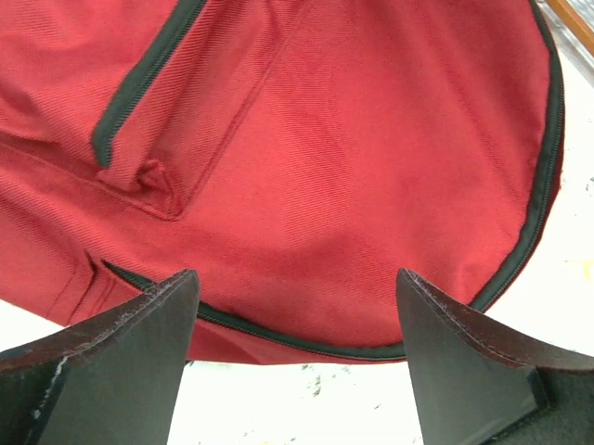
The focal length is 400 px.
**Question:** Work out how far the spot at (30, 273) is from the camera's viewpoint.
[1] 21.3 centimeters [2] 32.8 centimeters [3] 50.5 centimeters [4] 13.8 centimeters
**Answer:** 1

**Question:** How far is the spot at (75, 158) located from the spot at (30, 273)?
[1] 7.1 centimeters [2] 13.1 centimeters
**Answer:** 1

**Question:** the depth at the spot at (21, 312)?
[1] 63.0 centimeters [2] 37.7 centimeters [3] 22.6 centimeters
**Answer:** 3

